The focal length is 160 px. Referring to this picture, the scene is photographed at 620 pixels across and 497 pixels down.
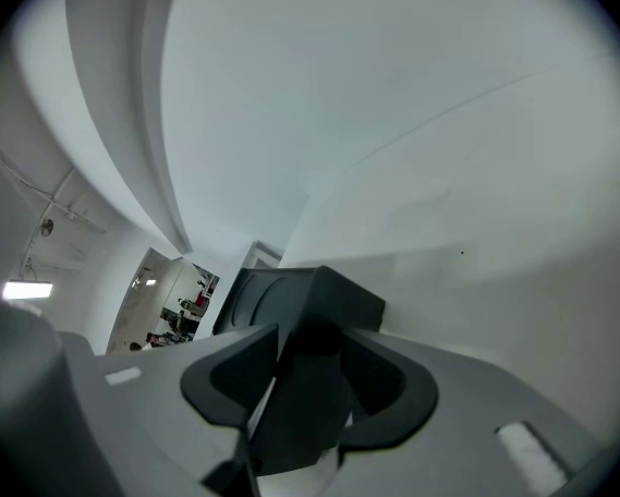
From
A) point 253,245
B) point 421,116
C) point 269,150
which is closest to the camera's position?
point 421,116

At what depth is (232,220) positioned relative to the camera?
0.828 meters

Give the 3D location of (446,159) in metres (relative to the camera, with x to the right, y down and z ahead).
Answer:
(0.164, -0.107, 0.151)

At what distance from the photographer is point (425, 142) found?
0.192m

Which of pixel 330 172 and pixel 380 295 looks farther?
pixel 330 172

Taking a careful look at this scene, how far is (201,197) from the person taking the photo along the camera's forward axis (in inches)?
28.25

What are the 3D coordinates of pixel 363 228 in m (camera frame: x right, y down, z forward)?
(0.073, -0.028, 0.218)

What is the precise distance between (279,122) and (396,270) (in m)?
0.361

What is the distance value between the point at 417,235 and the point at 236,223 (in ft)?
2.840

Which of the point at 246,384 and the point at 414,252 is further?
the point at 414,252

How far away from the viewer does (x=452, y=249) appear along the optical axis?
0.111 m

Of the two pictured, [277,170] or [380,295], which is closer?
[380,295]

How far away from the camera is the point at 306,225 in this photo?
375 millimetres

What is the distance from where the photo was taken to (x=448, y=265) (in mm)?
108

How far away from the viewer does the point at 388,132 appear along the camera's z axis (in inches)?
9.86

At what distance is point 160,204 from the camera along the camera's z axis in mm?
908

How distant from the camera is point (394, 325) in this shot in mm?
120

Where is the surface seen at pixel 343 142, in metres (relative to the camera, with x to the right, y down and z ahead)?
(0.069, -0.218, 0.301)

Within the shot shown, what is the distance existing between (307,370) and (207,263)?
3172mm

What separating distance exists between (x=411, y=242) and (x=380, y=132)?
0.239 metres

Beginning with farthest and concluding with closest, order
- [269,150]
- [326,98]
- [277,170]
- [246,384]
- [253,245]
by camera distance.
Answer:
[253,245]
[277,170]
[269,150]
[326,98]
[246,384]

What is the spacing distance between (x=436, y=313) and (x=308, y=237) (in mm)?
264
